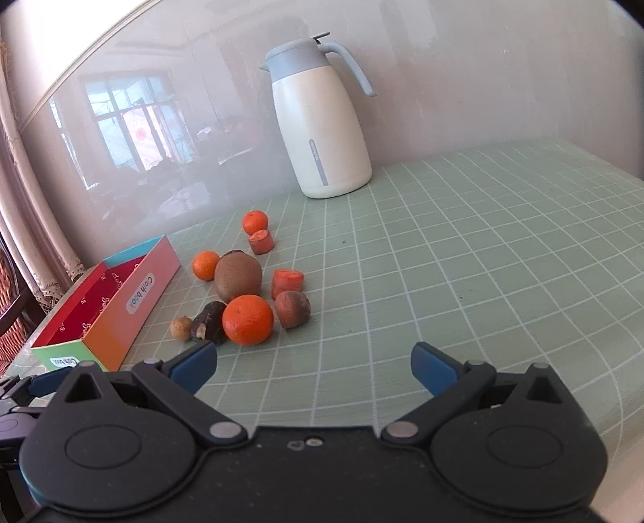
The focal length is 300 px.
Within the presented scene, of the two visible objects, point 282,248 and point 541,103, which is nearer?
point 282,248

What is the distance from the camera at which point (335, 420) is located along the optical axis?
161 mm

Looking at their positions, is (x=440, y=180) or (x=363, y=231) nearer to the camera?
(x=363, y=231)

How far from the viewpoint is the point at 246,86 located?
491mm

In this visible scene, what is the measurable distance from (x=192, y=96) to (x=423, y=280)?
567 mm

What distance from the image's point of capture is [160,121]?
531 millimetres

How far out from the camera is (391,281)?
0.262 meters

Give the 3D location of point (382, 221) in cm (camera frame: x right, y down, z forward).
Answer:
(8.3, -6.4, 35.8)

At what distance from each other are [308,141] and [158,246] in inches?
10.86

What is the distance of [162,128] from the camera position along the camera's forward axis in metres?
0.539

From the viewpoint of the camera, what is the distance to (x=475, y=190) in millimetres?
353

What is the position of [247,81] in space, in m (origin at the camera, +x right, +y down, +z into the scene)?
(-0.132, -0.372, 0.485)

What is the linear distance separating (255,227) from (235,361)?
23.4 centimetres

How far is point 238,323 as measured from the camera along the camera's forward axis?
228 mm

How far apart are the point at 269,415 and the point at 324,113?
1.332 ft

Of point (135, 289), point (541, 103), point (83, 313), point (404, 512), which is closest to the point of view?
point (404, 512)

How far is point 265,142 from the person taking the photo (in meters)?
0.553

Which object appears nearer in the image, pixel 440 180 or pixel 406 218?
pixel 406 218

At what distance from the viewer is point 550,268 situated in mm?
197

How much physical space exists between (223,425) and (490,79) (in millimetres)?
669

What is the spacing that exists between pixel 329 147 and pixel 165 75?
0.409m

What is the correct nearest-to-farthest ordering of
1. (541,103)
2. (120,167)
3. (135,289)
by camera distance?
(135,289)
(541,103)
(120,167)

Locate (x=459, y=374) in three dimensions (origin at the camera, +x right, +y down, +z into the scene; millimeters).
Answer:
(47, 33, 86)
